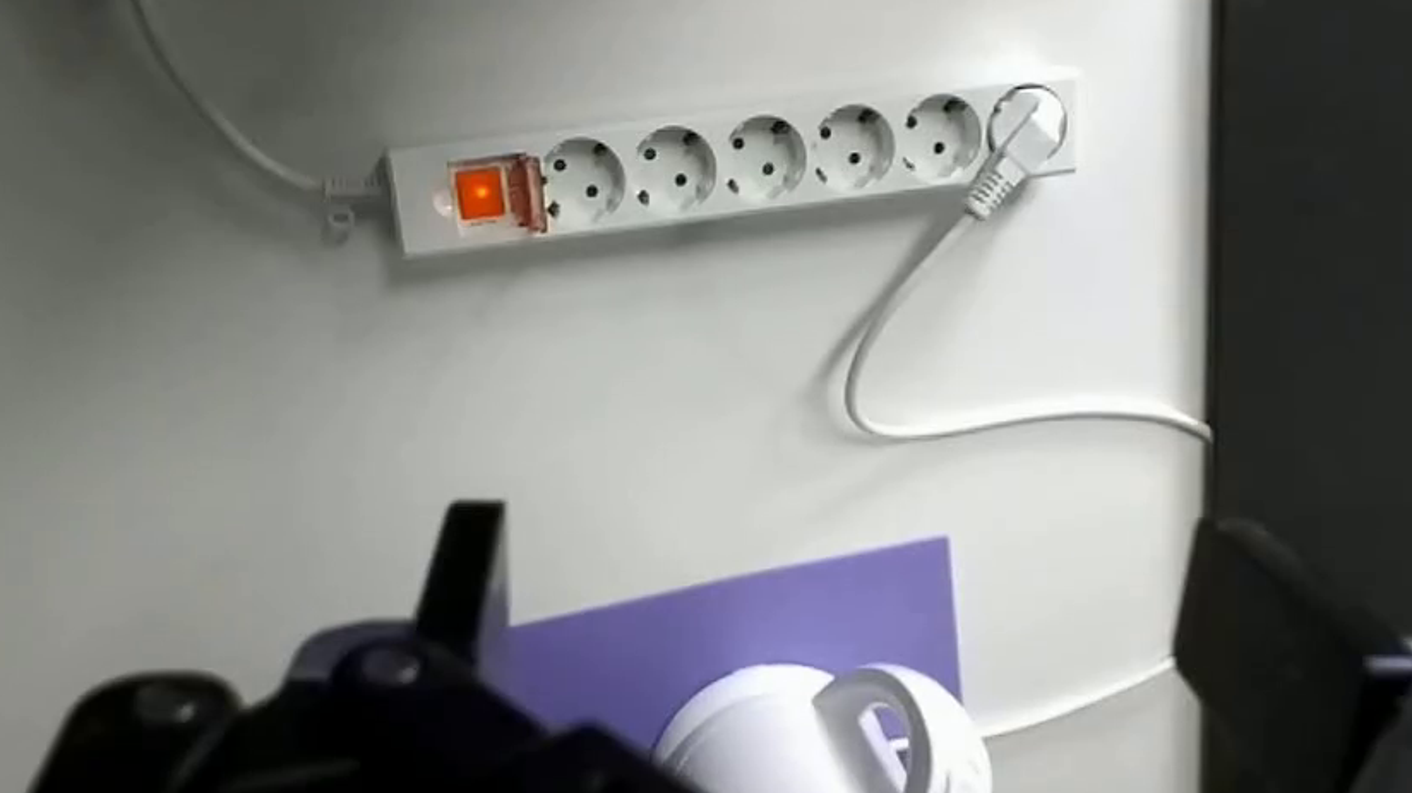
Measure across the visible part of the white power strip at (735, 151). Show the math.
Real size ~ 4.9 cm
Opposite edges: (730, 110), (743, 215)
Apparent size = sqrt((743 - 730)**2 + (215 - 110)**2) = 106 px
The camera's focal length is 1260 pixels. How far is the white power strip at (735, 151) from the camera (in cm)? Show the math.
Distance = focal length * real size / apparent size = 1260 * 4.9 / 106 = 58.2 cm
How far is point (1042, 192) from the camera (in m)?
0.638
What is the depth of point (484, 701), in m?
0.111
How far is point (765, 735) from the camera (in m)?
0.634
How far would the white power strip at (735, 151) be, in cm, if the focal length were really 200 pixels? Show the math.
Distance = focal length * real size / apparent size = 200 * 4.9 / 106 = 9.2 cm
